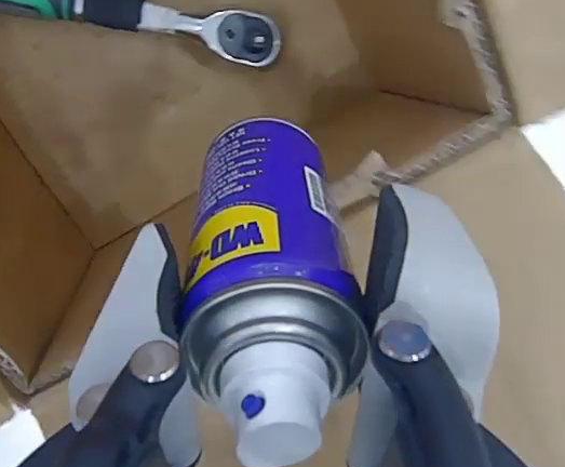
- Which lies at a shorter distance from the camera: the spot at pixel (263, 135) or the green-handled ratchet wrench @ (105, 7)?
- Of the green-handled ratchet wrench @ (105, 7) and the spot at pixel (263, 135), the one nearer the lens is the spot at pixel (263, 135).
- How much extra depth does the spot at pixel (164, 55) have over the spot at pixel (518, 338) (mm)?
- Seen from the camera, the spot at pixel (164, 55) lies further off than the spot at pixel (518, 338) by about 132 millimetres.
- Quick check: how far is the spot at pixel (164, 55) from the green-handled ratchet wrench @ (105, 7) (mm)?
- The Euclidean distance from the spot at pixel (164, 55) to the green-handled ratchet wrench @ (105, 7) measures 44 millimetres.
